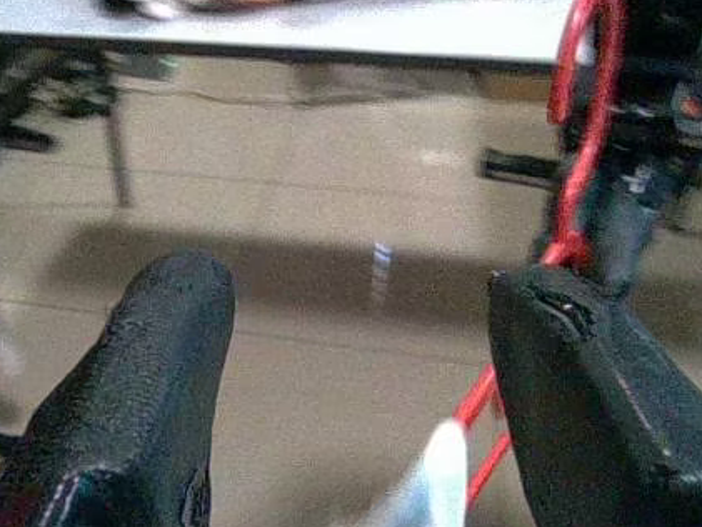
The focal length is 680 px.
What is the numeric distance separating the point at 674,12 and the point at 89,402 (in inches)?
9.97

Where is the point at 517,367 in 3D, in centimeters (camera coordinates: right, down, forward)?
(2.1, 1.3, 8.9)

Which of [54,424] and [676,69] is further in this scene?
[676,69]

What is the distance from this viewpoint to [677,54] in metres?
0.259

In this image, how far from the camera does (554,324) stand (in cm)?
7.9

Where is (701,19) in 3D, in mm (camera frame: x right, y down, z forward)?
(125, -88, 246)

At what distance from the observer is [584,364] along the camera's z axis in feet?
0.238

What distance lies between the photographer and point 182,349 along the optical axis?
7.1 centimetres

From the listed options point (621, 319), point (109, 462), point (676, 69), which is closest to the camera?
point (109, 462)

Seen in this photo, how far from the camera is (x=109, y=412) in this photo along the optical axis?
0.061 meters

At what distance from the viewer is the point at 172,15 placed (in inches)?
31.05

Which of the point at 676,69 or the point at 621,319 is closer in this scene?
the point at 621,319

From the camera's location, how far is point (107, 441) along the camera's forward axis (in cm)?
5.9

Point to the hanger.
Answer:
[611, 47]

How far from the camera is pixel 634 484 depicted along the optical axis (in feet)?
0.209

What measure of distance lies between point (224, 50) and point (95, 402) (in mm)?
741

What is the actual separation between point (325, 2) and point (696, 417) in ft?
2.776

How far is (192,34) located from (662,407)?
772 millimetres
